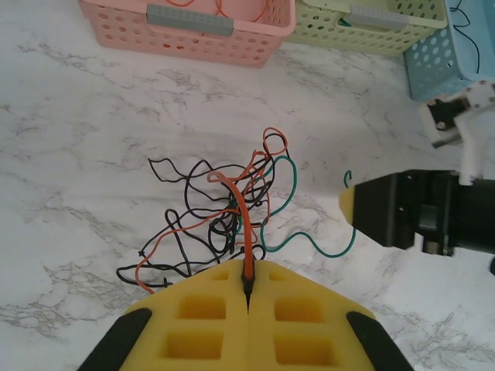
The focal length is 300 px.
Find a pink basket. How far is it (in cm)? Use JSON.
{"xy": [121, 25], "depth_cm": 29.2}
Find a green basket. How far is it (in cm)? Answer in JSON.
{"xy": [384, 27], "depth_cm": 35.8}
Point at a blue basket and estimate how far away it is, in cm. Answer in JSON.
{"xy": [441, 61], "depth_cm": 38.2}
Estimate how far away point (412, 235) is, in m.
0.239
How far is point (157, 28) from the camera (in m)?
0.295
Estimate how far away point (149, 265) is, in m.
0.292
